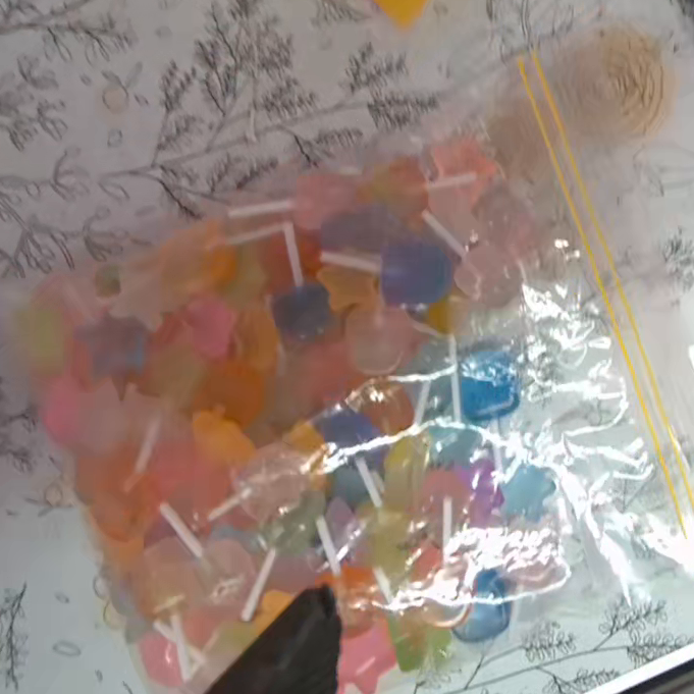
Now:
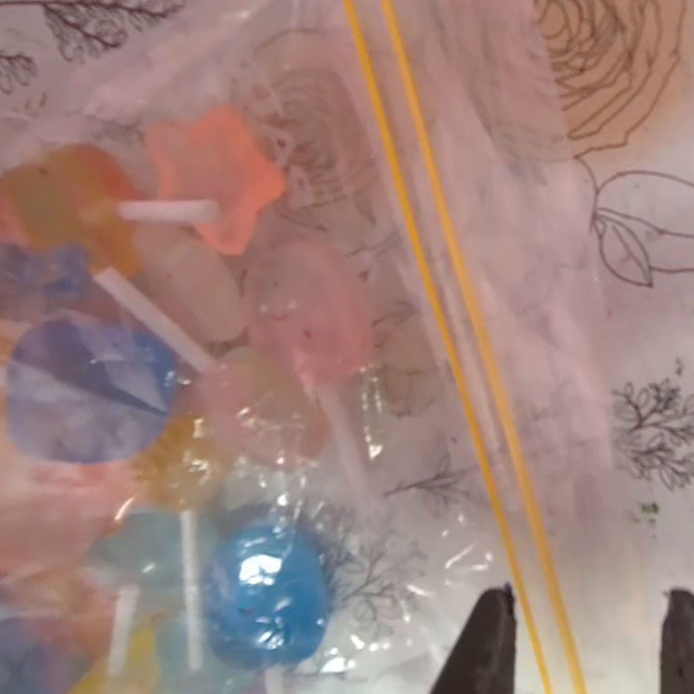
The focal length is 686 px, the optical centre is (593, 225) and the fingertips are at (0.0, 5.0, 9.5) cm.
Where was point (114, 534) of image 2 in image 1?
[417, 353]
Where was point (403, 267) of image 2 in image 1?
[549, 201]
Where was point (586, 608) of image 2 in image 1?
[651, 362]
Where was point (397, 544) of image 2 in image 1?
[553, 347]
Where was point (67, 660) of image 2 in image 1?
[392, 431]
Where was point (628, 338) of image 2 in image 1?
[656, 220]
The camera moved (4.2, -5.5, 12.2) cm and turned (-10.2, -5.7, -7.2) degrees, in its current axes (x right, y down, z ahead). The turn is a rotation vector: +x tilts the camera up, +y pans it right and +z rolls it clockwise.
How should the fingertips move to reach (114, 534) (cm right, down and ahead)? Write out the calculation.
Same point in image 1: (417, 353)
Lens distortion: small
Corrected for the turn = (417, 353) rotated by (10.2, 5.7, 7.2) degrees = (484, 210)
Disparity in x = 484 - 114 = 370 px
Pixels from centre = 484 - 593 = -109 px
Depth = (focal length * move right - pixels from centre * move ahead) / disparity = (686 * 4.2 - (-109) * 12.2) / 370 = (2881.2 - (-1329.8)) / 370 = 4211 / 370 = 11.4 cm
Right of the camera ~ -8.0 cm
Down from the camera ~ 4.8 cm
From the fingertips = (right, down, depth) - fingertips = (-8.0, 4.8, 11.4) - (0.0, 5.0, 9.5) = (-8.0, -0.2, 1.9) cm
Would the fingertips close on that exact spot? no
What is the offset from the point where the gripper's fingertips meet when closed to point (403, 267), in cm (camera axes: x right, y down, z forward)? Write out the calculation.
Same point in image 1: (549, 201)
Lens distortion: small
Corrected for the turn = (549, 201) rotated by (10.2, 5.7, 7.2) degrees = (628, 76)
Disparity in x = 628 - 403 = 225 px
Pixels from centre = 628 - 593 = 35 px
Depth = (focal length * move right - pixels from centre * move ahead) / disparity = (686 * 4.2 - 35 * 12.2) / 225 = (2881.2 - 427) / 225 = 2454.2 / 225 = 10.9 cm
Right of the camera = (x - centre x) * depth / focal length = (403 - 593) * 10.9 / 686 = -3.0 cm
Down from the camera = (y - centre y) * depth / focal length = (267 - 225) * 10.9 / 686 = 0.7 cm
From the fingertips = (right, down, depth) - fingertips = (-3.0, 0.7, 10.9) - (0.0, 5.0, 9.5) = (-3.0, -4.3, 1.4) cm
Would the fingertips close on that exact spot? no
